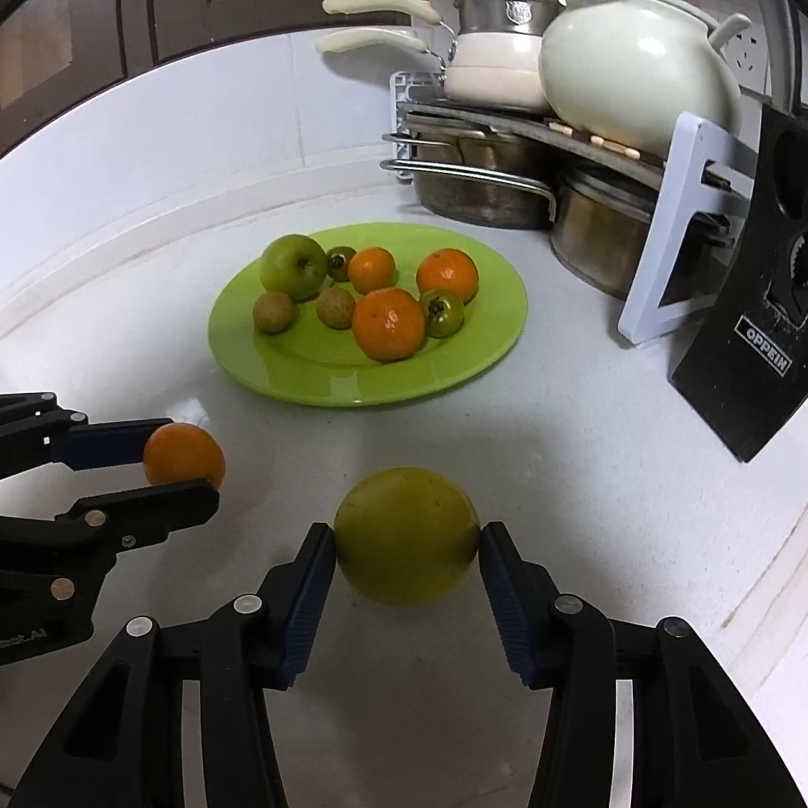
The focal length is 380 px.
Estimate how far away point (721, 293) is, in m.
0.161
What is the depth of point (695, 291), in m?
0.224
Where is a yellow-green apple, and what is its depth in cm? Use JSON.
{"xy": [406, 536], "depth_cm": 11.1}
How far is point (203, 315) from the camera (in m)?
0.273
